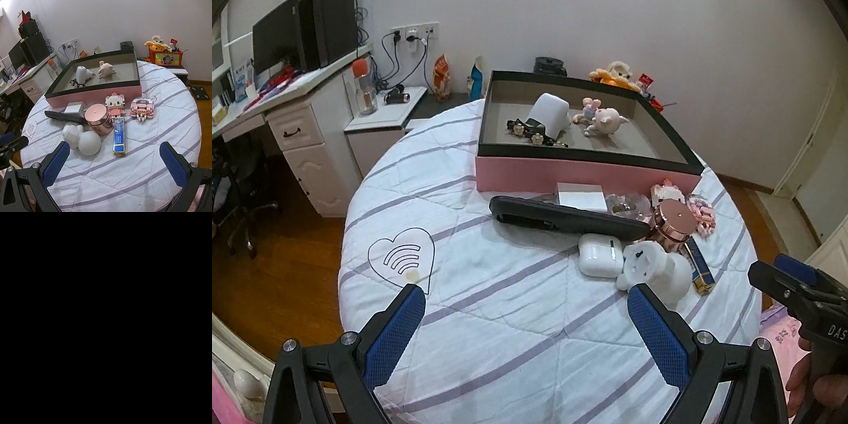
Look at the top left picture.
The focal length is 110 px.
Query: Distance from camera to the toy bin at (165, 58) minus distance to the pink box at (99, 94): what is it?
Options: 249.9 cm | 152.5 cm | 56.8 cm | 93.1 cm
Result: 56.8 cm
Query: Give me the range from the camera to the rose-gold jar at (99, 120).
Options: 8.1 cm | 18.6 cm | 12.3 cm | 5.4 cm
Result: 18.6 cm
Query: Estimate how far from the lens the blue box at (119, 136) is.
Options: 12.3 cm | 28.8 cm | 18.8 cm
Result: 18.8 cm
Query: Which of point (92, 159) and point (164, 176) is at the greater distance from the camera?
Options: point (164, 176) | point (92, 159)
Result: point (92, 159)
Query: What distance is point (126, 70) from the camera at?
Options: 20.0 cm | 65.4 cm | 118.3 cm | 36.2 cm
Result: 36.2 cm
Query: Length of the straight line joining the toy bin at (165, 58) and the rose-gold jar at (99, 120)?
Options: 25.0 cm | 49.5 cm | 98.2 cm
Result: 98.2 cm
